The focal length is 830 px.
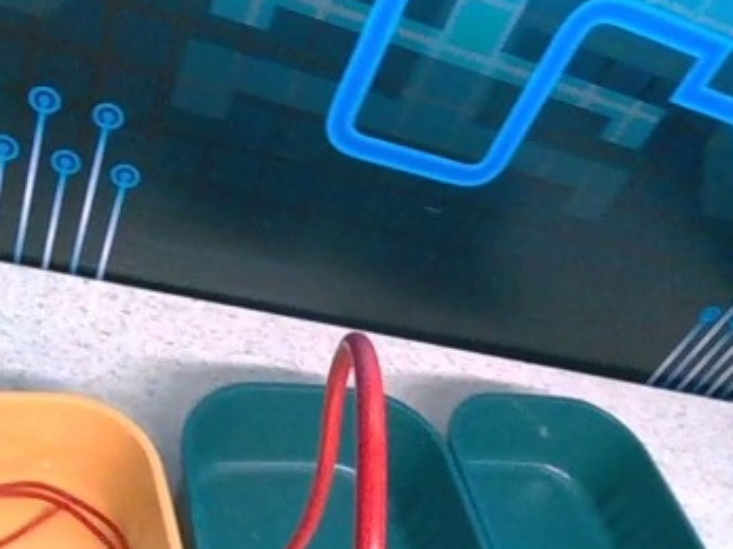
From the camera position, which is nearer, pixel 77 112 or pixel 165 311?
pixel 77 112

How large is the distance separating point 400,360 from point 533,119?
20.7 centimetres

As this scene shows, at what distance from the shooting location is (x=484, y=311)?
66.8 centimetres

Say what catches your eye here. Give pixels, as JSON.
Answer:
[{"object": "red cable", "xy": [362, 436]}]

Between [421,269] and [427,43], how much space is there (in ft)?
0.590

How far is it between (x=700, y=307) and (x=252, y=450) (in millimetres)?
426

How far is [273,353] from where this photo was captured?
23.12 inches

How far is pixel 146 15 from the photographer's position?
46.9cm

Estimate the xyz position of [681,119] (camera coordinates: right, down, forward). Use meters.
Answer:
(0.217, -0.106, 0.577)

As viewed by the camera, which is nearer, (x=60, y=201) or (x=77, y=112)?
(x=77, y=112)

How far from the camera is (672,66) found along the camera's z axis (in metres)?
0.548

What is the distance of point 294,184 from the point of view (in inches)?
21.98

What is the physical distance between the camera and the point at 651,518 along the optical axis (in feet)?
1.796

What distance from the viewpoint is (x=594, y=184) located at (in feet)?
1.975

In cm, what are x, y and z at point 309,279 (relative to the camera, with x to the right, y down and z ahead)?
(-4.2, 0.5, 61.4)

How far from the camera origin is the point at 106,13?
464mm

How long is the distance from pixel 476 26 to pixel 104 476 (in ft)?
1.105

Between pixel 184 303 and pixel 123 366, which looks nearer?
pixel 123 366
